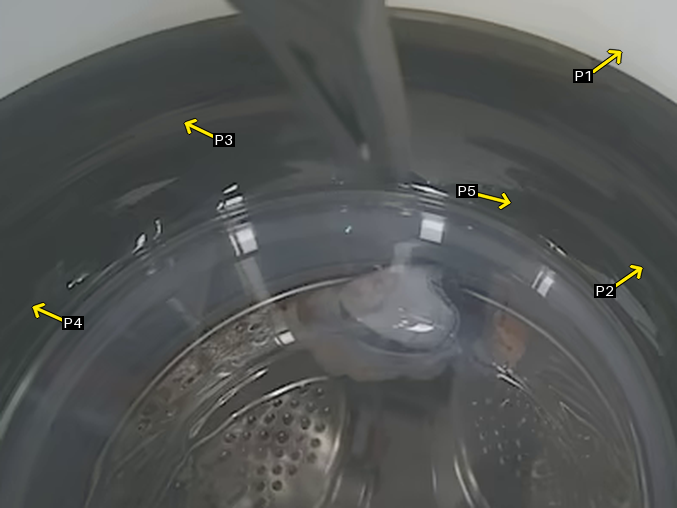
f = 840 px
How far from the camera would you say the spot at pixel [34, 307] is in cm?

41.5

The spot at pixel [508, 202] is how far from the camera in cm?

43.4

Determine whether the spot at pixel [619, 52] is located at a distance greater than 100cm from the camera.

No

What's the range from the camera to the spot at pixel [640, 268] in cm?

40.4

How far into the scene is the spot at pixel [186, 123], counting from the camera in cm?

44.3

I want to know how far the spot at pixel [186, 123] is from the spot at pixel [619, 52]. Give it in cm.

26.0

